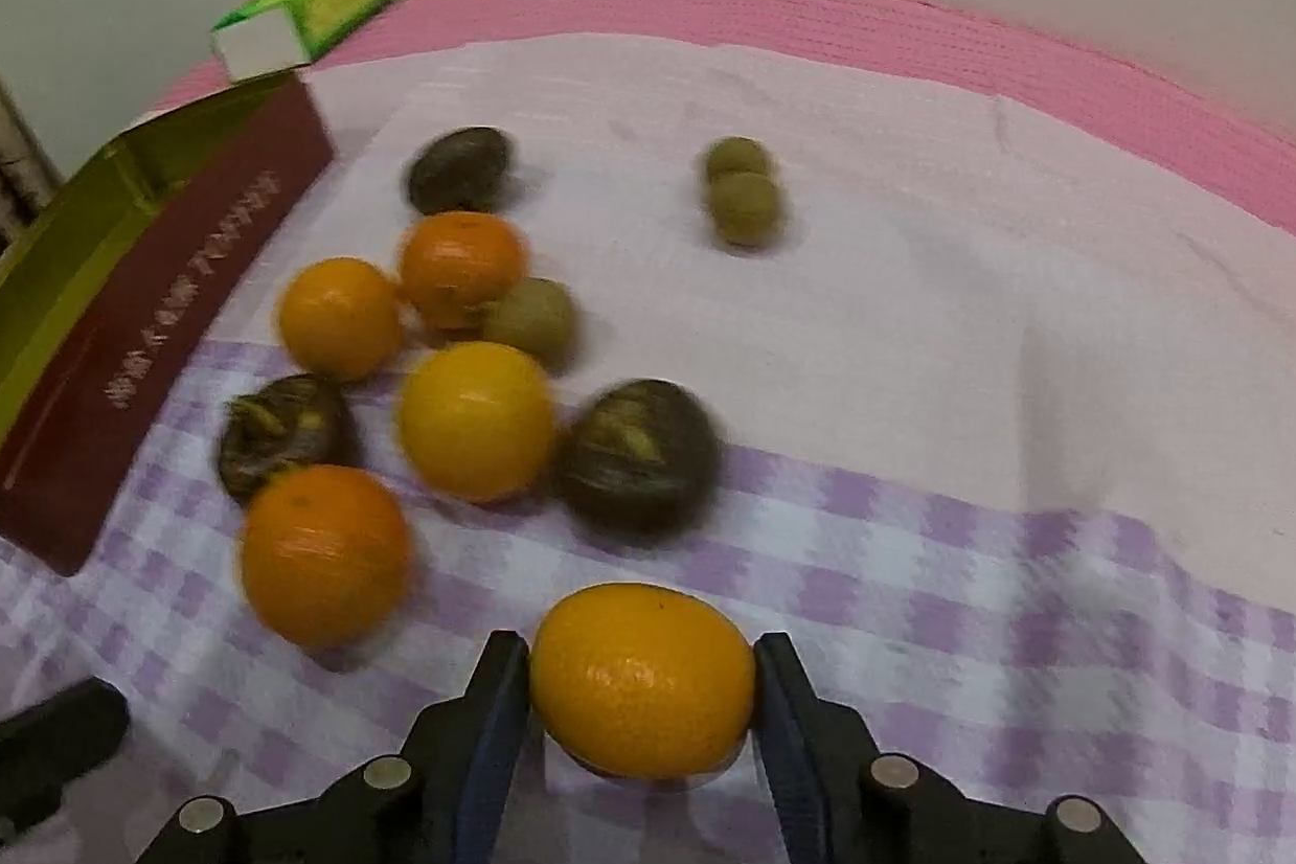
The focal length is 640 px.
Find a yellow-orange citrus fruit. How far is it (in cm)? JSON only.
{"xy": [642, 686], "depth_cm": 9.7}
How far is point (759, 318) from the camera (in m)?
0.177
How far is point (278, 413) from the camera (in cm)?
14.7
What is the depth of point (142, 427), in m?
0.180
